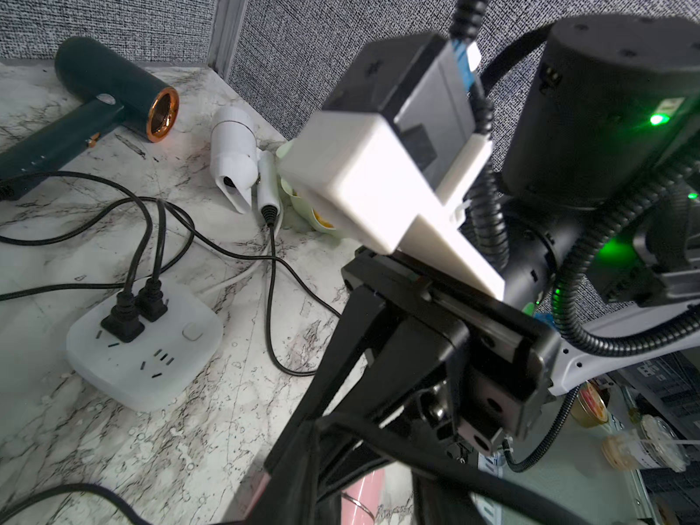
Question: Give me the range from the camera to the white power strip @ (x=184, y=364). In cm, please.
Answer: roughly 26.5 centimeters

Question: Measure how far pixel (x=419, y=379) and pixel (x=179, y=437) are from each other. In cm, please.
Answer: roughly 25.7 centimeters

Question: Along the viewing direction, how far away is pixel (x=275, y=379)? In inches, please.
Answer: roughly 12.9 inches

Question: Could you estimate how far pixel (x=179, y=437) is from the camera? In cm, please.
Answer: roughly 25.7 centimeters

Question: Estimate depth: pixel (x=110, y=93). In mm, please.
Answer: roughly 371 millimeters

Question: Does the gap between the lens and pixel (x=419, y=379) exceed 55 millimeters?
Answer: yes

